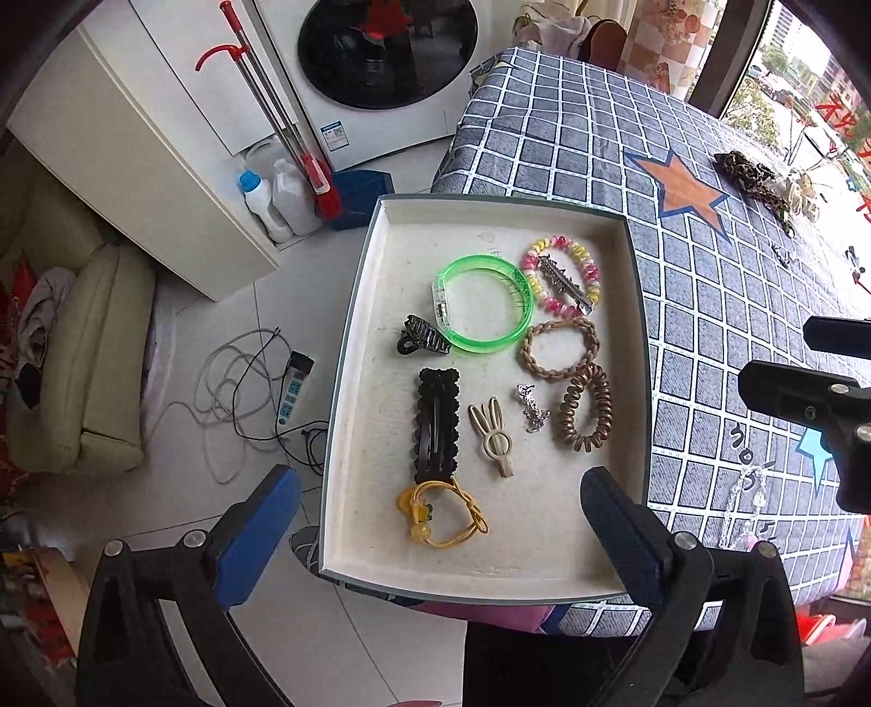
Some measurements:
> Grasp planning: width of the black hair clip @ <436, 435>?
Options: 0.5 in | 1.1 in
1.1 in
